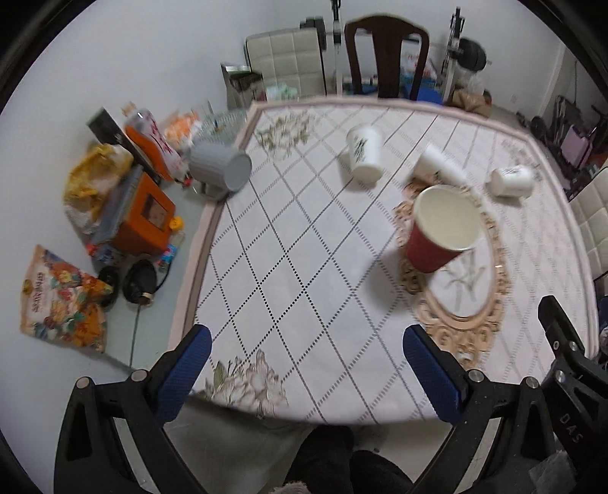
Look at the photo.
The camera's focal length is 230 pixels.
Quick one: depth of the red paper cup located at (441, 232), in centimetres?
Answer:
22.4
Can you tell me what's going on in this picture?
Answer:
A gripper's dark jaws reach over a table with a diamond-patterned cloth, where several cups stand or lie, with a cluttered side surface on the left and chairs and gym-like equipment behind.
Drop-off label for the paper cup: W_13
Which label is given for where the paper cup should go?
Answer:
The paper cup should go to W_13.
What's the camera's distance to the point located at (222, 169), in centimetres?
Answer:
35.2
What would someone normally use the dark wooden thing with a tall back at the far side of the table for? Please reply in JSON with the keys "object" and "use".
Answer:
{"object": "chair", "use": "sitting on"}
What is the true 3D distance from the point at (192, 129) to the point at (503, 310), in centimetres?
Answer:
78.2
